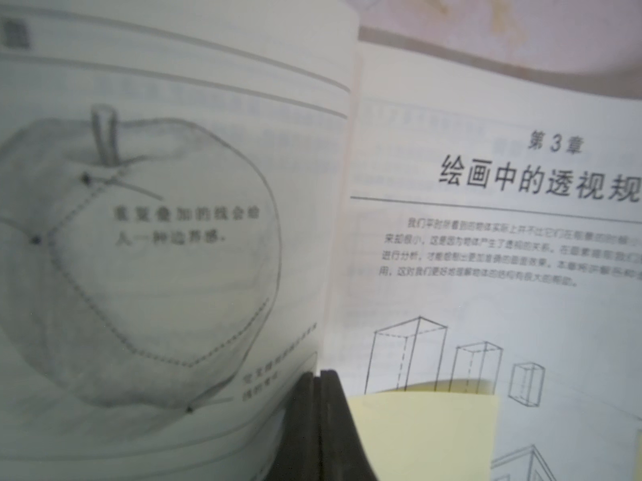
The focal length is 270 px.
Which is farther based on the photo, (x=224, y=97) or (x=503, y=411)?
(x=503, y=411)

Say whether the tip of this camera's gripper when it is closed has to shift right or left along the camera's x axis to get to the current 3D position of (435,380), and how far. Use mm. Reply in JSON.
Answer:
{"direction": "right", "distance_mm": 52}

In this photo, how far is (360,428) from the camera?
0.12m

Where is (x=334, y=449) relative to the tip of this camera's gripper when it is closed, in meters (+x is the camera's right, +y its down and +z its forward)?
(0.003, -0.003, -0.033)

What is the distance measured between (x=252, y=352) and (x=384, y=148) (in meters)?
0.08

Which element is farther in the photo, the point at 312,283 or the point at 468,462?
the point at 468,462

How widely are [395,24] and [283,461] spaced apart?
0.403 feet

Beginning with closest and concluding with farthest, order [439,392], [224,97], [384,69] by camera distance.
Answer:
[224,97]
[384,69]
[439,392]

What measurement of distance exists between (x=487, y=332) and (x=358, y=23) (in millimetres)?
127

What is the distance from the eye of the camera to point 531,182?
0.362ft

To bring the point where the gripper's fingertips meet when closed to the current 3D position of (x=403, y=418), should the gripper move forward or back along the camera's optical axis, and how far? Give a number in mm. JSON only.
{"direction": "forward", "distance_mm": 25}

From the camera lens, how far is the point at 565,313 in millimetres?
124

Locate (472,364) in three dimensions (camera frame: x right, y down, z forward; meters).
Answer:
(0.068, 0.053, 0.123)

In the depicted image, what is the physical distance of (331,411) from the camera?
75 mm

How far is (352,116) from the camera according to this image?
0.307ft

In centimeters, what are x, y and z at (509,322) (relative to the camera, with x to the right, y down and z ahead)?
(8.4, 3.4, 12.2)

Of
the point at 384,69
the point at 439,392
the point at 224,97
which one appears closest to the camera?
the point at 224,97

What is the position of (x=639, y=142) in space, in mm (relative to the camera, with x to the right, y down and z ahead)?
(138, -40, 116)

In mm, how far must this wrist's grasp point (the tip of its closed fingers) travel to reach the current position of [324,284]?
34

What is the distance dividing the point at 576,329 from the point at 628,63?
108 mm

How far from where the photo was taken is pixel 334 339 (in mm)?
109

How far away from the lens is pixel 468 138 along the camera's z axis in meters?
0.10

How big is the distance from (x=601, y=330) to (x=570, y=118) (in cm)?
9.4

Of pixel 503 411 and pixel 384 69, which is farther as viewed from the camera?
pixel 503 411

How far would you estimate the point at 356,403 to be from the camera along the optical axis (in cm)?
11.7

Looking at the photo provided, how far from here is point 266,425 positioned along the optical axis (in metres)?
0.09

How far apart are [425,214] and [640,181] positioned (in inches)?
4.06
